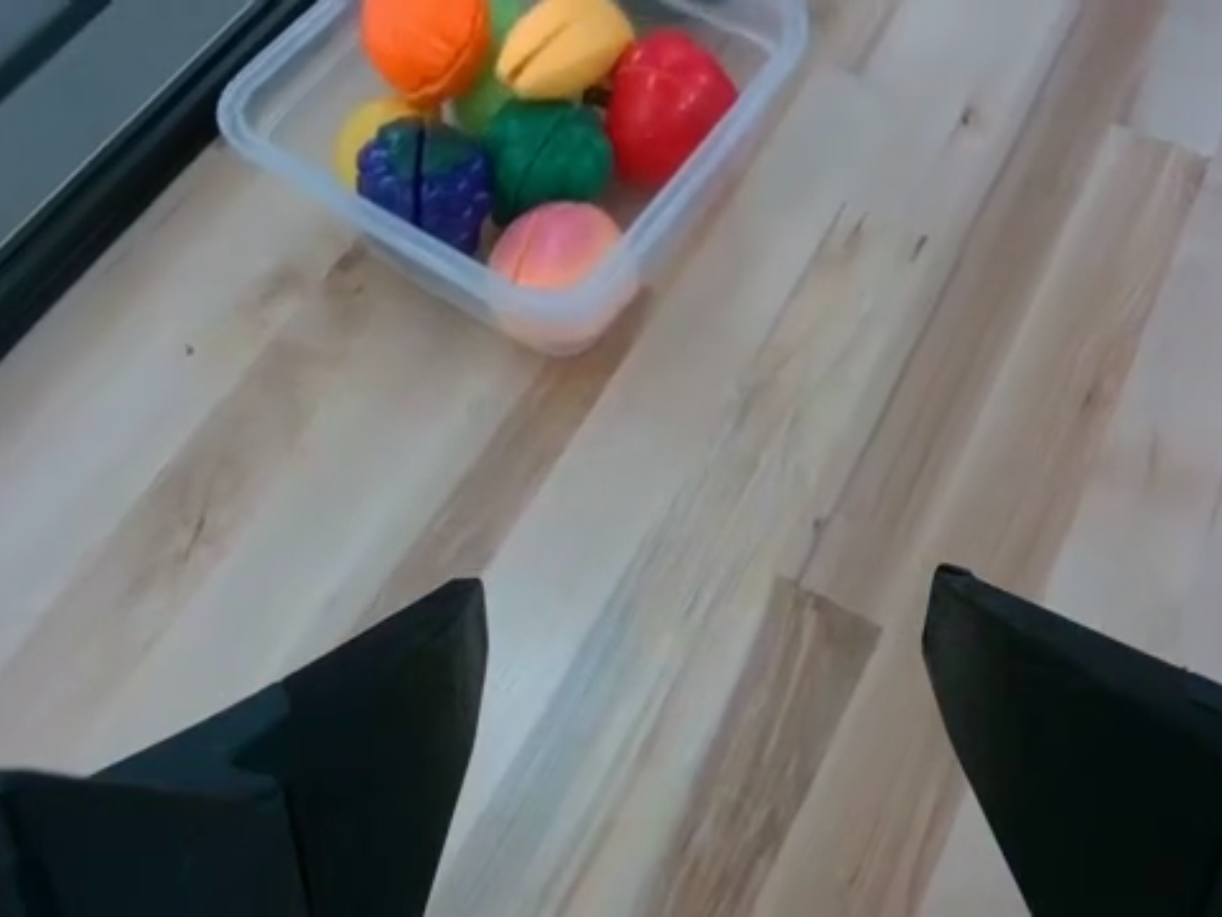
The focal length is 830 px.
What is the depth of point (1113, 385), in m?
0.317
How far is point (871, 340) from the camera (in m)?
0.329
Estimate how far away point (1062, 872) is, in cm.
7.7
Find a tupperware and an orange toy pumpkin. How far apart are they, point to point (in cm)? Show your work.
Tupperware: at (306, 80), depth: about 31.7 cm
Orange toy pumpkin: at (426, 36), depth: about 30.4 cm
Difference in the image plane: about 5.0 cm
Depth difference = 31.7 - 30.4 = 1.3 cm
Distance = sqrt(difference in the image plane^2 + depth difference^2) = sqrt(5.0^2 + 1.3^2) = 5.2 cm
